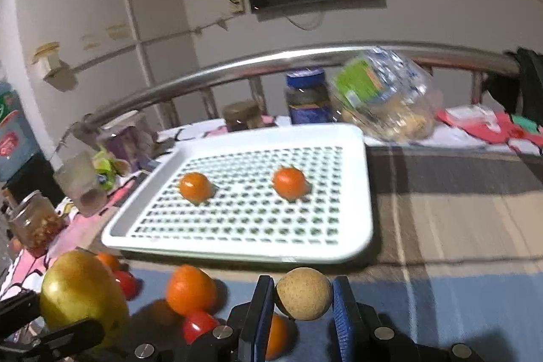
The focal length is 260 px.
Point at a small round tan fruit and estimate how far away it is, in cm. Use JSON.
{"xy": [305, 292], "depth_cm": 11.1}
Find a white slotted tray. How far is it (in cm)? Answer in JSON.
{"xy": [246, 223], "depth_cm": 28.1}
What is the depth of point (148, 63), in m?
1.078
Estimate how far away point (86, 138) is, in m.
0.776
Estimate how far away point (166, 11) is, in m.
1.083
